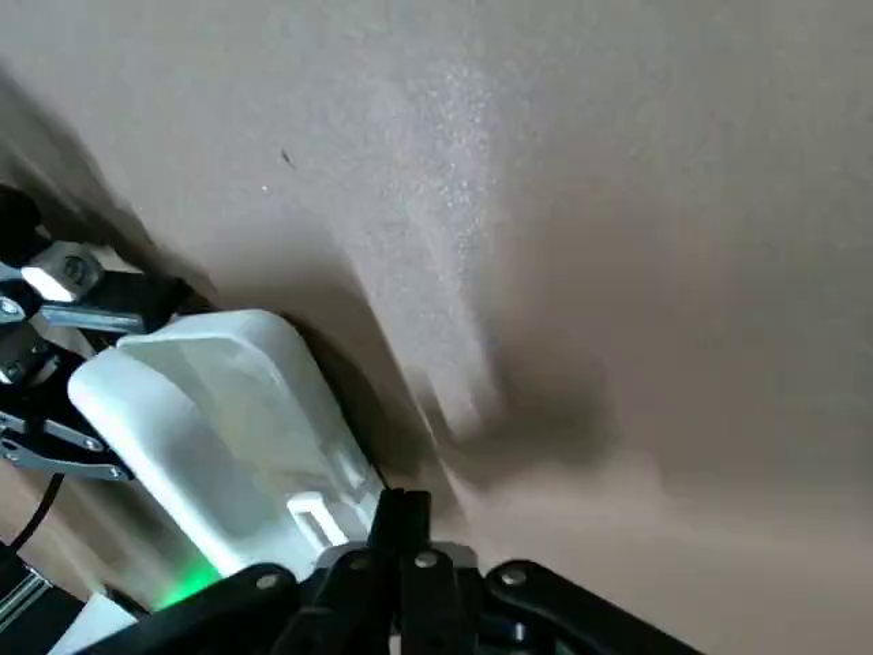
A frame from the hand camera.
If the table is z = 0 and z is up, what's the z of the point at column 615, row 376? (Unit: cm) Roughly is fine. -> 0
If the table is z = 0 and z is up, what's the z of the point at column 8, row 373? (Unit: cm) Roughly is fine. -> 4
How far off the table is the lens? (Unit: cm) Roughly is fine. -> 9
